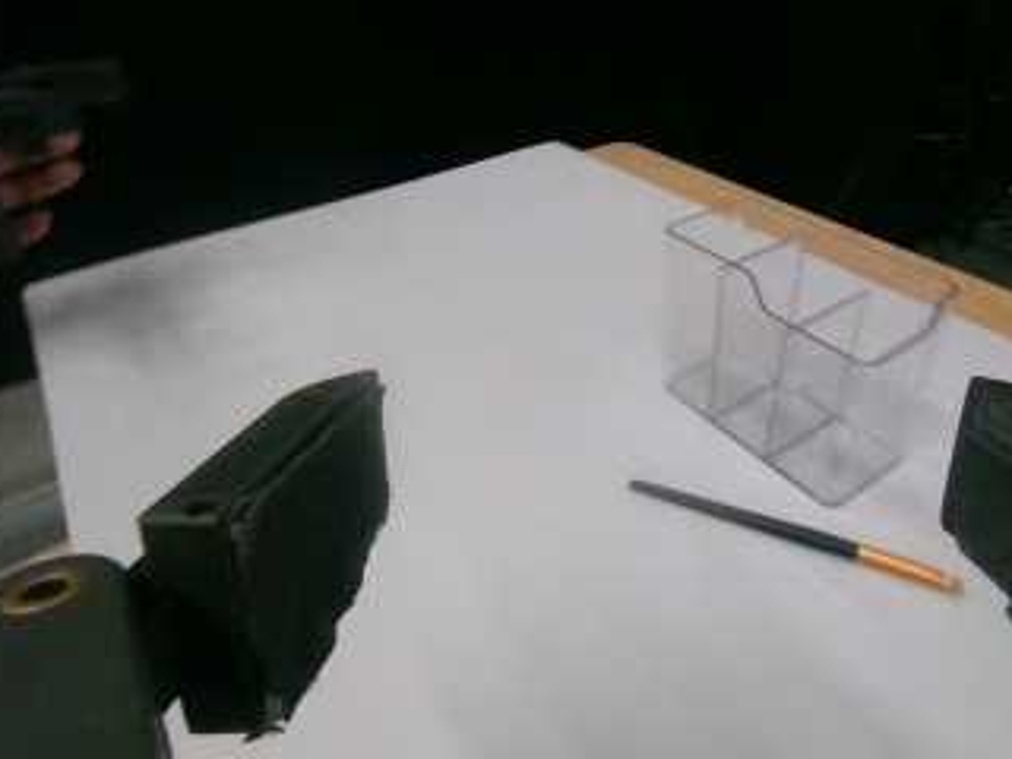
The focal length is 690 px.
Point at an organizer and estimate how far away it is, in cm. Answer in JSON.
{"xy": [826, 371], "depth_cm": 29.5}
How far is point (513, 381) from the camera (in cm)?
41.8
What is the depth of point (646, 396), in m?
0.404
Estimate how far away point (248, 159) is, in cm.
129.2
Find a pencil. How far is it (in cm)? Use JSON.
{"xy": [795, 532], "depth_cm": 31.4}
